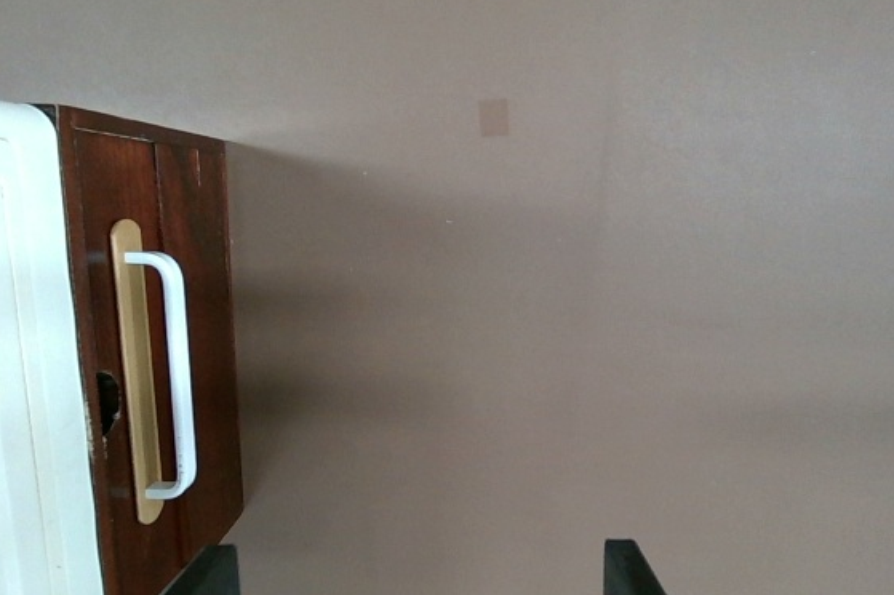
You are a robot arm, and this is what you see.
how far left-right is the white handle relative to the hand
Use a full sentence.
I need to move sideways to line up with the white handle, and the move is 17.4cm to the left.
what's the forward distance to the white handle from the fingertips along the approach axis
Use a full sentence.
The along-axis distance from the fingertips to the white handle works out to 24.6cm.
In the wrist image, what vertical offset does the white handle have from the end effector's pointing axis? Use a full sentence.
Seen from the wrist camera, the white handle sits off the gripper axis vertically, at 1.3cm up.
